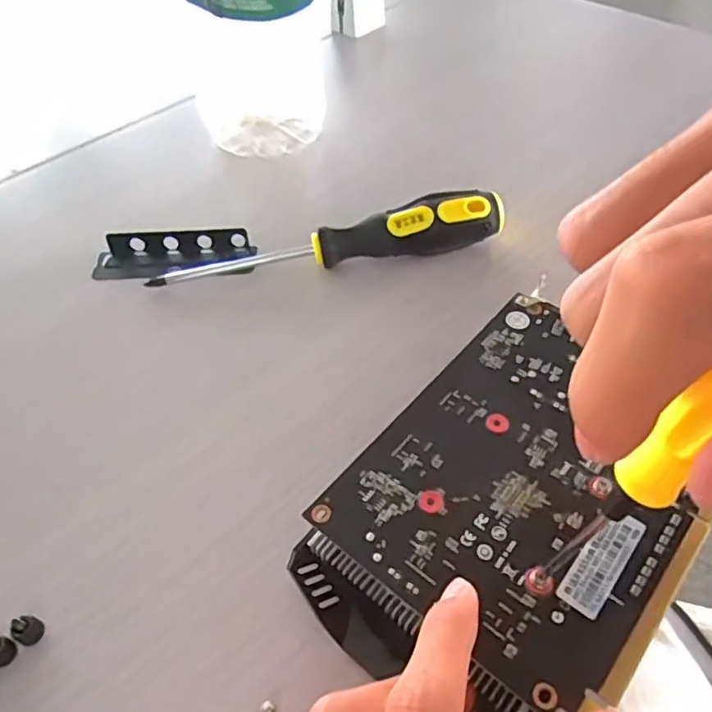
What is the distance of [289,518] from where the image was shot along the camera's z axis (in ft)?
0.839

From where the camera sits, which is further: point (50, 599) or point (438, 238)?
point (438, 238)

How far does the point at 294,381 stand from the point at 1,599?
0.492 feet

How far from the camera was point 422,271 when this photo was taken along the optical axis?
1.147ft

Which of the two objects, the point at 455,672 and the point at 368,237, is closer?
the point at 455,672

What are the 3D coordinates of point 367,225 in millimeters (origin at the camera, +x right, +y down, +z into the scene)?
(7, -72, 339)

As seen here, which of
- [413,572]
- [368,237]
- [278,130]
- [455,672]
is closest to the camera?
[455,672]

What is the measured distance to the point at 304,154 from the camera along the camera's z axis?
0.441 m

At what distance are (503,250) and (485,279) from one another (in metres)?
0.031

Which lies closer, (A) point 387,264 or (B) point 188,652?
(B) point 188,652

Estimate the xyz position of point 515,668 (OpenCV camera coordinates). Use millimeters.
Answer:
(47, 92, 182)

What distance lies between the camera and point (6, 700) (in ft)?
0.701

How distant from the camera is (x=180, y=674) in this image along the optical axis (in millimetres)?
218

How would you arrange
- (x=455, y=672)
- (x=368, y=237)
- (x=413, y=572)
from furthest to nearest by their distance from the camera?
(x=368, y=237) → (x=413, y=572) → (x=455, y=672)

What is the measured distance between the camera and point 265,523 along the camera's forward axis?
0.834 ft

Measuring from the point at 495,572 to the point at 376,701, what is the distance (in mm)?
54

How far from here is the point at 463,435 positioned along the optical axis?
0.236 metres

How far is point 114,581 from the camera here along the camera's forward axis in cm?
23.9

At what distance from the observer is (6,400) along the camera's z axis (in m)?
0.290

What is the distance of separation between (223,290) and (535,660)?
24.2 cm

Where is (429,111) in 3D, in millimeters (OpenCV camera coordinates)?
(56, -185, 465)

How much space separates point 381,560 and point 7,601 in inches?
5.78

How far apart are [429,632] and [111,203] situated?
0.347 meters
